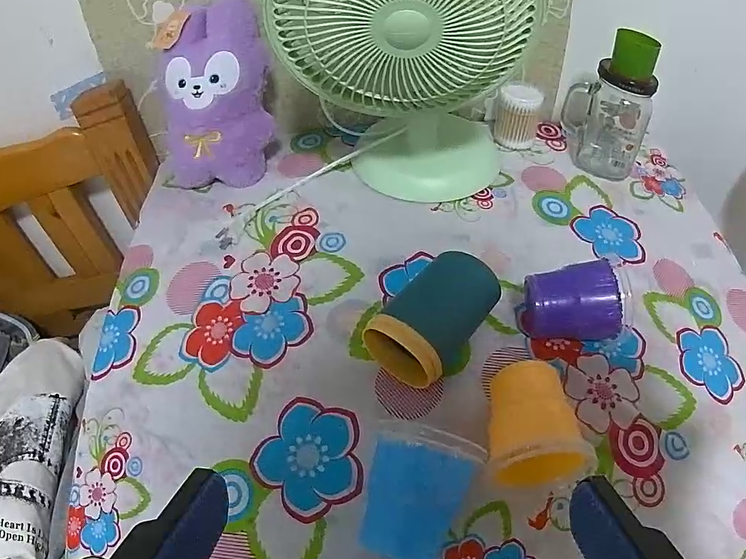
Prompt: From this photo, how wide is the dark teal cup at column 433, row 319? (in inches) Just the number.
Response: 2.6

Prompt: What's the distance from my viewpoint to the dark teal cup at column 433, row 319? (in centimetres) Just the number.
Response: 33.4

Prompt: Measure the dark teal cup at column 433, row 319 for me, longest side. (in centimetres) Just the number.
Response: 11.9

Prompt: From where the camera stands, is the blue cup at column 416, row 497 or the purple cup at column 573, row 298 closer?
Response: blue cup

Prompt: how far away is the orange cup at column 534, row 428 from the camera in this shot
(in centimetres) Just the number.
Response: 27.3

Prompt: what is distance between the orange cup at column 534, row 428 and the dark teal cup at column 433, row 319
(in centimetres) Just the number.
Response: 11.0

